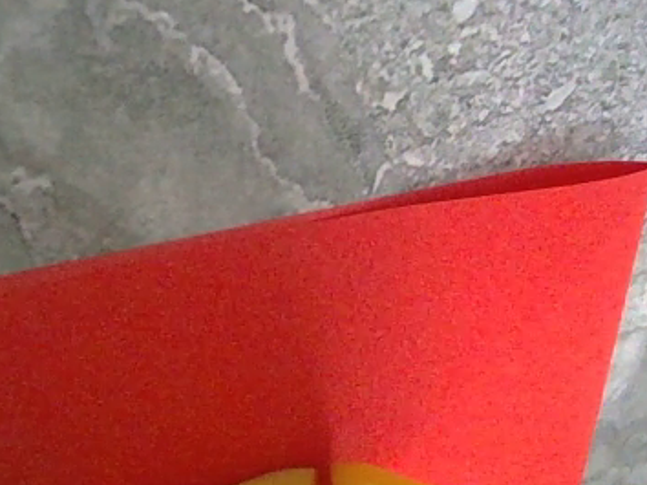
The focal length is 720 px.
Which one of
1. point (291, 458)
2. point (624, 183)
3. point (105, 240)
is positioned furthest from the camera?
point (624, 183)

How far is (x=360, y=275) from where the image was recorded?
82mm

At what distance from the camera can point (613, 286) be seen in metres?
0.115

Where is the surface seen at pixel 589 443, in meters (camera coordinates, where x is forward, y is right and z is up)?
(0.130, 0.048, -0.036)

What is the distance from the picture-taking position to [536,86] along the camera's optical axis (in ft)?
0.304

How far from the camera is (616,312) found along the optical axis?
118mm

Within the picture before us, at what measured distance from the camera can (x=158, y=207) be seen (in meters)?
0.066

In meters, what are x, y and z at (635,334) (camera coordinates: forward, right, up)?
(0.133, 0.057, -0.017)

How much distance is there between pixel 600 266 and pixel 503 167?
2.8cm

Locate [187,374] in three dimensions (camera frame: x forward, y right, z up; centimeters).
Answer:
(7.3, -1.4, -1.3)

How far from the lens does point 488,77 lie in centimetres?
8.7

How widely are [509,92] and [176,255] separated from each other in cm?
4.8

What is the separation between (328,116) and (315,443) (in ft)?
0.131

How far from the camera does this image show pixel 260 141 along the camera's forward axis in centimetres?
7.1

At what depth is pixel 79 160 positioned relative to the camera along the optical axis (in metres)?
0.060

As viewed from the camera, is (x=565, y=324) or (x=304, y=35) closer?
(x=304, y=35)

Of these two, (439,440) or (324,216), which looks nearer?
(324,216)

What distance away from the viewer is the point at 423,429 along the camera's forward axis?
0.326 feet

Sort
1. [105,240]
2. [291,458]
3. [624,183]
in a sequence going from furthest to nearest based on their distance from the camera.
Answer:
[624,183] > [291,458] > [105,240]

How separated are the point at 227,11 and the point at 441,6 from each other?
0.027 metres

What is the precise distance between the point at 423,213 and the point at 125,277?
36 millimetres

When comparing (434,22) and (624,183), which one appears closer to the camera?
(434,22)
